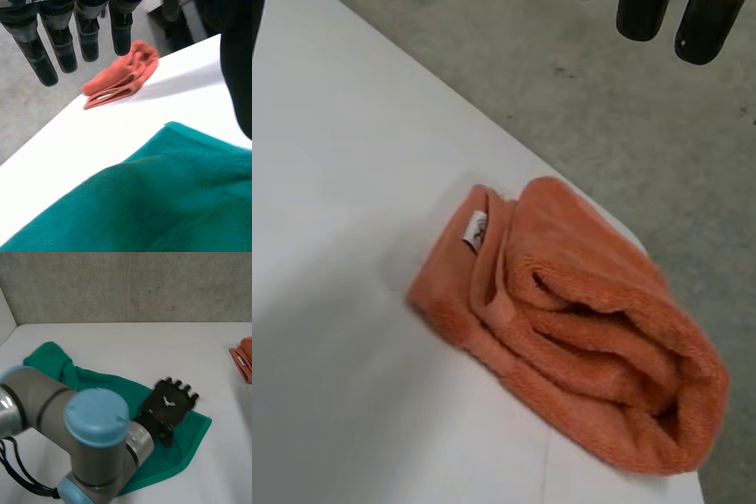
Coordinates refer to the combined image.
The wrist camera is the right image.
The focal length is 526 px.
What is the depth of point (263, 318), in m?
0.24
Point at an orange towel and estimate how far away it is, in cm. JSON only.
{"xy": [578, 326], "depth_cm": 30.8}
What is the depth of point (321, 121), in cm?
41.0
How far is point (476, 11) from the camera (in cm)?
66.9
